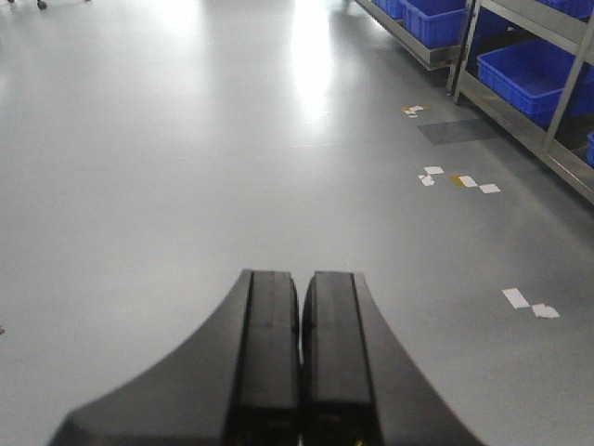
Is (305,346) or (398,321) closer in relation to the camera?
(305,346)

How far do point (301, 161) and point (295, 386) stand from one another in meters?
1.86

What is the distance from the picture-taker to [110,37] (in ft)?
10.39

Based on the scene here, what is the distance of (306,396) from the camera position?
8.6 centimetres

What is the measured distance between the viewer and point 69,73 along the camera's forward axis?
2.66 metres

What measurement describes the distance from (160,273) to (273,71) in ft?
5.46

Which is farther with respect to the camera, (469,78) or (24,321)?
(469,78)

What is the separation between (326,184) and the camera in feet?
5.91

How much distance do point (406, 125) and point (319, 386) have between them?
2.19 meters

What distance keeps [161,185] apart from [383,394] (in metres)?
1.80

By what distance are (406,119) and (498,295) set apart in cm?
110.7

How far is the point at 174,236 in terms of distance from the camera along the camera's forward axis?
155.9 centimetres

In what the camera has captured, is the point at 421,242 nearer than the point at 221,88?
Yes

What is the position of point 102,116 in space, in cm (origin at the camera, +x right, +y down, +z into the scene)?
(-89.7, -42.0, 225.0)

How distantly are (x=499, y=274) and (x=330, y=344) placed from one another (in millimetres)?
1463

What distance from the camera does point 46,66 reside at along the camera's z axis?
275.2cm

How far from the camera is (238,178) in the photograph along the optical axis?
1.83 metres

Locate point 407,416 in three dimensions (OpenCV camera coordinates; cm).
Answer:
(1.9, 3.3, 7.1)

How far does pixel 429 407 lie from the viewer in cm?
7.4

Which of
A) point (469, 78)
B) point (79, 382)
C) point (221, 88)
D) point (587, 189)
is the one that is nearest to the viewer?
point (79, 382)

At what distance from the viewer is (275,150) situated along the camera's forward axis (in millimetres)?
2005

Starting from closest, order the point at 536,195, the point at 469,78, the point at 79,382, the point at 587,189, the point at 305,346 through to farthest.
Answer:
the point at 305,346, the point at 79,382, the point at 587,189, the point at 536,195, the point at 469,78

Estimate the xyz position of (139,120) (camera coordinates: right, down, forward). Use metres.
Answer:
(-0.708, -0.397, 2.221)
